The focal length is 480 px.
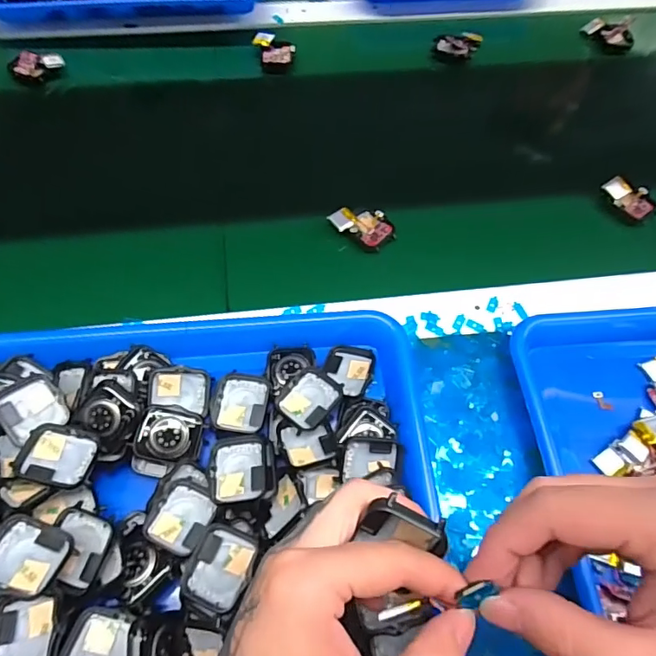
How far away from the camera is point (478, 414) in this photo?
14.56 inches

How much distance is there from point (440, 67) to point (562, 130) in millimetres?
708

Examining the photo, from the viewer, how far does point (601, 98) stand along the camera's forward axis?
1207mm

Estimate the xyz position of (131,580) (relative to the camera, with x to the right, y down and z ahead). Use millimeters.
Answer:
(-116, 149, 286)

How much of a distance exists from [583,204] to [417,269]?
0.179 metres

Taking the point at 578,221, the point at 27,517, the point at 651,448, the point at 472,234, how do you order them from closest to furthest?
the point at 27,517
the point at 651,448
the point at 578,221
the point at 472,234

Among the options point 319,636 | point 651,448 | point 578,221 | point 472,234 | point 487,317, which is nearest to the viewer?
point 319,636

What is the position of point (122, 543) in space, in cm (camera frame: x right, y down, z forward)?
(-12.6, 13.2, 29.7)

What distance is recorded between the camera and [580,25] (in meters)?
0.597

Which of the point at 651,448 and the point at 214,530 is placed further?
the point at 651,448

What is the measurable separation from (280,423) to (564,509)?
205 millimetres

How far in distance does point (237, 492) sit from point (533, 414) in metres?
0.212

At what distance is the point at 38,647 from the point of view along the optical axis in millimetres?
261

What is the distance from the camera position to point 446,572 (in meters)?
0.193

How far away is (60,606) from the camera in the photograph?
10.44 inches

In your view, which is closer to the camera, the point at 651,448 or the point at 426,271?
the point at 651,448

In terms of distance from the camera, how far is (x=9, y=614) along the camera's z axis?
10.50 inches

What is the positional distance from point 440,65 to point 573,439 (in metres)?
0.451

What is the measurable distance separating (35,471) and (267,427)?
0.477 ft

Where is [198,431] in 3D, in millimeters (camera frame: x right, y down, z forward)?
(-89, 71, 333)

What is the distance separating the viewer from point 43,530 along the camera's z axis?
0.926 ft

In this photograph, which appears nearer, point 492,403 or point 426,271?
point 492,403

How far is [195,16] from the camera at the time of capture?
1.832ft
